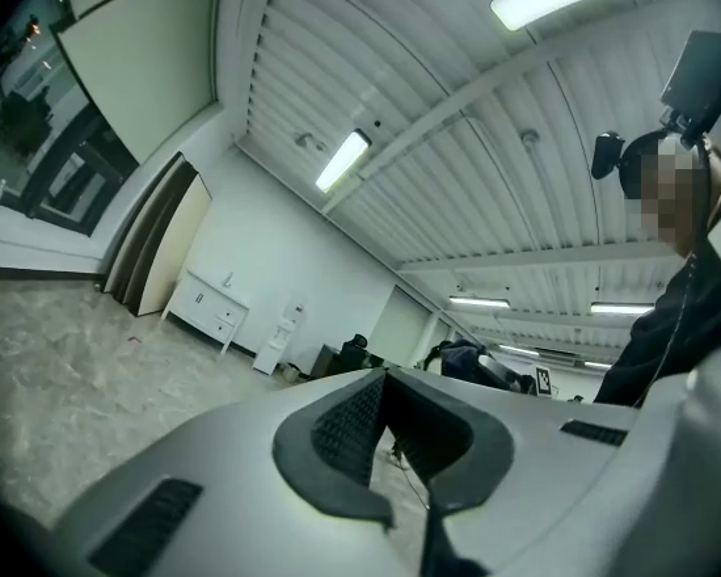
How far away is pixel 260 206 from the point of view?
3.14 metres

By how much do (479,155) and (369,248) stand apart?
276.8 cm

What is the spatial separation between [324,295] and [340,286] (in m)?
0.36

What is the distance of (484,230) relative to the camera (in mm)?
2144

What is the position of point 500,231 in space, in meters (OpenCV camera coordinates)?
(1.681, -0.674, 2.003)

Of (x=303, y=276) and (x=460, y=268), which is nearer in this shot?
(x=460, y=268)

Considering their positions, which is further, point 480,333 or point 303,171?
point 480,333

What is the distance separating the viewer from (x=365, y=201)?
2.92 m

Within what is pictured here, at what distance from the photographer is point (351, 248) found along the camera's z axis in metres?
4.01

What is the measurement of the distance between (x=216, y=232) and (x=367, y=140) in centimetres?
279.3

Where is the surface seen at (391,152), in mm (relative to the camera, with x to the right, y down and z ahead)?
(269, -1278, 1615)

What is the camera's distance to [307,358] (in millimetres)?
3638

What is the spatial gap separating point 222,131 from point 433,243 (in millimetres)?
3707

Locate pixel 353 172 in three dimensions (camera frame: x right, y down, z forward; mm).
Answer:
(-120, -1518, 2370)

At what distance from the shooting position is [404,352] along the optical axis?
15.848ft

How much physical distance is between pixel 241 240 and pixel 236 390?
2260 millimetres

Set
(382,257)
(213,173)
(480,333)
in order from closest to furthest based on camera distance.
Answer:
(213,173), (382,257), (480,333)

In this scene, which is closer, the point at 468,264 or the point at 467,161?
the point at 467,161

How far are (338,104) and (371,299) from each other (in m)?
3.46

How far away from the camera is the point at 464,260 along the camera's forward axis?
2849mm

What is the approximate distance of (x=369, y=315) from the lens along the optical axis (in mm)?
4244

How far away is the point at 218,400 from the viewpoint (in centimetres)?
159.4

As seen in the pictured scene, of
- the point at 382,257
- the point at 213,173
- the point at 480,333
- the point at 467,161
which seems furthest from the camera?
the point at 480,333
